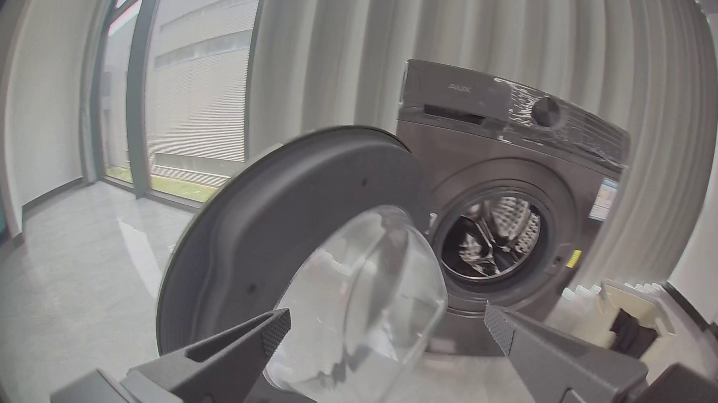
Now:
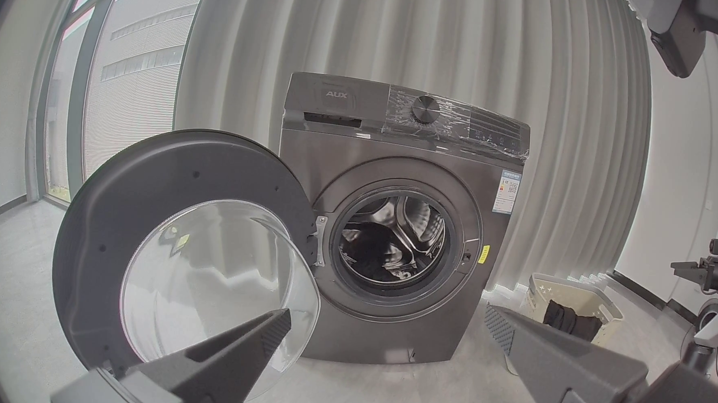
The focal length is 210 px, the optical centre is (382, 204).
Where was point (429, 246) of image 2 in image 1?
[508, 242]
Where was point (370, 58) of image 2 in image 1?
[457, 45]
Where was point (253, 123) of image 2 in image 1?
[333, 109]
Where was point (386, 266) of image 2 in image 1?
[463, 258]
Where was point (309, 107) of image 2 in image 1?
[430, 99]
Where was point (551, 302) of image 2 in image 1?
[621, 310]
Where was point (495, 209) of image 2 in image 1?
[592, 215]
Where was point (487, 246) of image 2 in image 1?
[578, 251]
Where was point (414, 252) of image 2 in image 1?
[492, 247]
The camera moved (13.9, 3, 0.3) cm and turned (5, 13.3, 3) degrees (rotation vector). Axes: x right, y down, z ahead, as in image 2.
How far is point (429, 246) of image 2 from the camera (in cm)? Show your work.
Match in image 1: (508, 242)
Lens distortion: too large to triangulate
Depth by eye ≈ 84.8 cm
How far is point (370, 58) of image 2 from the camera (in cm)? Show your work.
Match in image 1: (457, 45)
Lens distortion: too large to triangulate
Depth by eye ≈ 75.0 cm
